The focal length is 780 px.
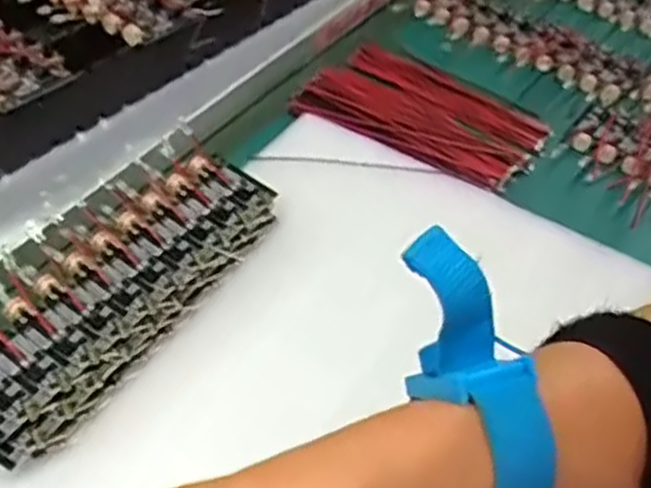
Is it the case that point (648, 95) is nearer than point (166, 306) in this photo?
No

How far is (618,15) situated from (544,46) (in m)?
0.075

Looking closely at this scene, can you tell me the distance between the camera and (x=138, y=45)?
0.424m

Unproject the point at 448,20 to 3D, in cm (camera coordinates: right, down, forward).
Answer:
(8.4, -15.4, 53.6)

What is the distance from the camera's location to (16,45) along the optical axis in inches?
16.41

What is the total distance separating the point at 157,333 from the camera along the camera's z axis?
34.2 cm

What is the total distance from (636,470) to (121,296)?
0.735 feet

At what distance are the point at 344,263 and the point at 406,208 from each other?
0.150 feet

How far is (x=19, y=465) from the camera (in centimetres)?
30.4

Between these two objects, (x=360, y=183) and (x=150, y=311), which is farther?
(x=360, y=183)

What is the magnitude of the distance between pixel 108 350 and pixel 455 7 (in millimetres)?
346

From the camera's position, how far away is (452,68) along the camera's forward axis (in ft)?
1.644

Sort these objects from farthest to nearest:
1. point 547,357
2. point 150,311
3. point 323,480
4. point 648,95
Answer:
point 648,95 > point 150,311 > point 547,357 > point 323,480

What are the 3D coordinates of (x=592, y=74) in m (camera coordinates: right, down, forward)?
(0.175, -0.111, 0.504)

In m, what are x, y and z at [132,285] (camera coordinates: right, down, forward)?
(-0.084, 0.018, 0.348)

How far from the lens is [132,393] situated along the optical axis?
0.329 m

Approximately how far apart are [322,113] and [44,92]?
0.499 ft

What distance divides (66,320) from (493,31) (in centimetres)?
34.2

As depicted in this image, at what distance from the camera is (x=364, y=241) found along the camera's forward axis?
1.296 feet

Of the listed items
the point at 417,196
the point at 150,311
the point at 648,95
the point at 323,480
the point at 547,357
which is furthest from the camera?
the point at 648,95

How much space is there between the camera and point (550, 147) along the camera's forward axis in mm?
447

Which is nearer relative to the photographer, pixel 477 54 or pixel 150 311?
pixel 150 311

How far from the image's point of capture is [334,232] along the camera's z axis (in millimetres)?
395
